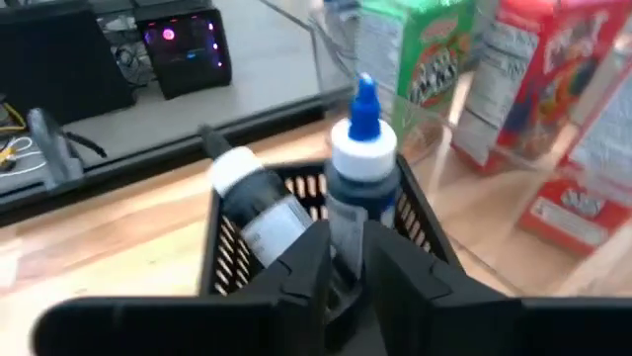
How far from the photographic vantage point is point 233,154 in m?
0.151

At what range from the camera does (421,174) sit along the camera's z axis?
0.848 feet

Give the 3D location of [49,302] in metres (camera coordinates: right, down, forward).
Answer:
(-0.159, 0.072, 0.187)

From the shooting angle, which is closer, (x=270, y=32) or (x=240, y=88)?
(x=240, y=88)

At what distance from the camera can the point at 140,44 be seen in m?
2.174

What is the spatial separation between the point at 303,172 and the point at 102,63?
7.137ft

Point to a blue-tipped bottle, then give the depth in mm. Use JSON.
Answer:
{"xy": [360, 162], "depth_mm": 133}

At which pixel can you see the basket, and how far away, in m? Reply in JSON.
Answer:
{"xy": [226, 246], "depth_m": 0.166}

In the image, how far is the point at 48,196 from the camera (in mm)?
234

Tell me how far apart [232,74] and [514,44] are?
92.81 inches

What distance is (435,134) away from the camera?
262mm

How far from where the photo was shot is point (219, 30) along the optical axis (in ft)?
6.681

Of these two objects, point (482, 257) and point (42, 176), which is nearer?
point (482, 257)

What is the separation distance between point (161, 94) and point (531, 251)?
2.352m

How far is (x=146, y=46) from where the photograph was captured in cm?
188.9

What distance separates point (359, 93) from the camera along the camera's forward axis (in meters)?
0.125

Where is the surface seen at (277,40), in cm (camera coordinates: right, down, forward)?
(-35.9, -123.9, 280.7)

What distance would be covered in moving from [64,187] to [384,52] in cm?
24.1
